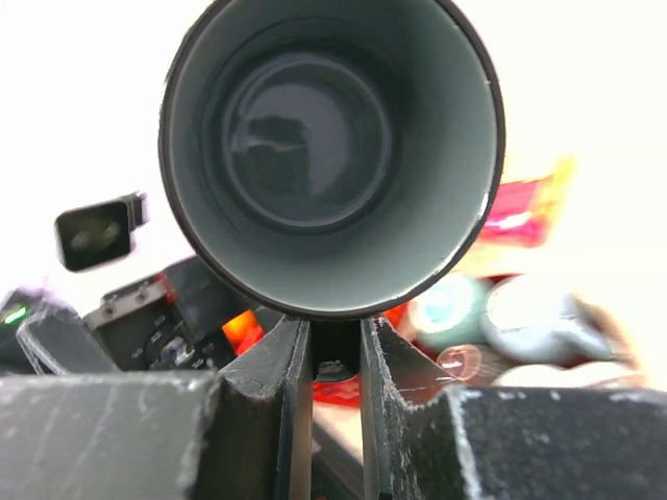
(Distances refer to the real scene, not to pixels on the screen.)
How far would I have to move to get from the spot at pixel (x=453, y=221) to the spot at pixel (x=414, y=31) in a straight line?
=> 0.053m.
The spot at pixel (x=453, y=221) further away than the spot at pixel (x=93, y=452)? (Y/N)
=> Y.
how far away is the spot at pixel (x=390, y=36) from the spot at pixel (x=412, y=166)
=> 0.043m.
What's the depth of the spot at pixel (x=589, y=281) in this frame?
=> 0.469m.
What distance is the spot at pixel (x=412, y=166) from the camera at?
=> 0.144m.
